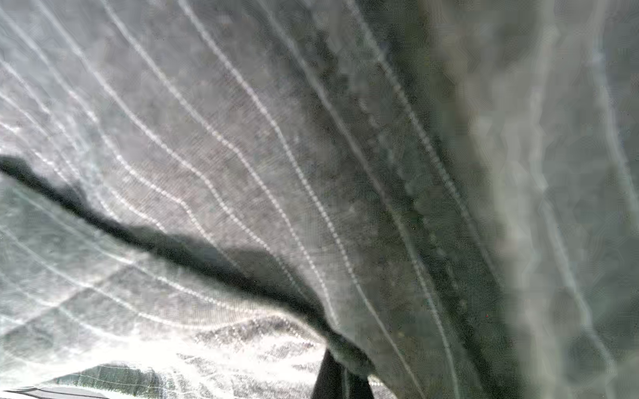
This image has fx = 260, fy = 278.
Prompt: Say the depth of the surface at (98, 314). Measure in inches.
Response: 3.3 in.

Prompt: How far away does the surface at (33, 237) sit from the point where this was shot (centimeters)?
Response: 7.9 cm.

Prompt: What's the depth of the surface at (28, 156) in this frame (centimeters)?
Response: 7.5 cm.

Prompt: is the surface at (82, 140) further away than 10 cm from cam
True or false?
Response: False.

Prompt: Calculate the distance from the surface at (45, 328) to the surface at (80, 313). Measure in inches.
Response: 0.6 in.

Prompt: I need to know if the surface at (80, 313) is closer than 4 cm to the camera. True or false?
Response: False.

